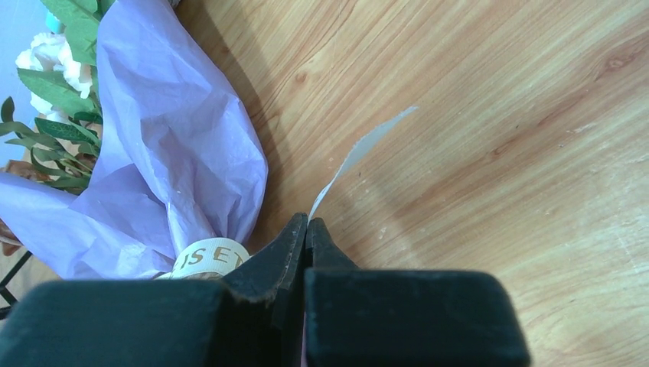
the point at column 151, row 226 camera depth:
18 centimeters
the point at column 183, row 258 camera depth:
16 centimeters
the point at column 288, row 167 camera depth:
23 centimeters
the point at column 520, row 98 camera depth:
15 centimeters
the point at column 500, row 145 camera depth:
15 centimeters
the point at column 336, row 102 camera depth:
20 centimeters
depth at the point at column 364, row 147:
19 centimeters
